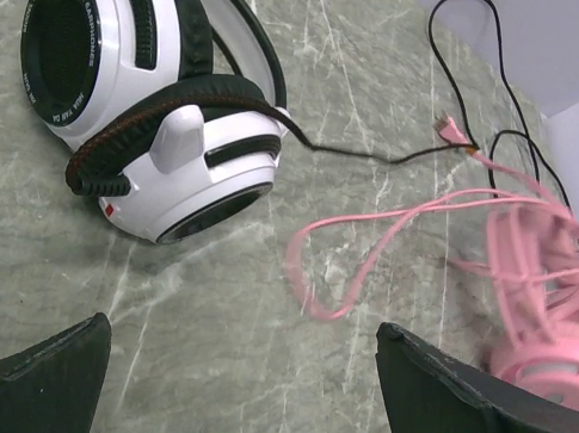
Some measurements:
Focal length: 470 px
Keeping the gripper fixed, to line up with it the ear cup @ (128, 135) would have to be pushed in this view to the right.
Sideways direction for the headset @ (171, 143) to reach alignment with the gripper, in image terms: right.
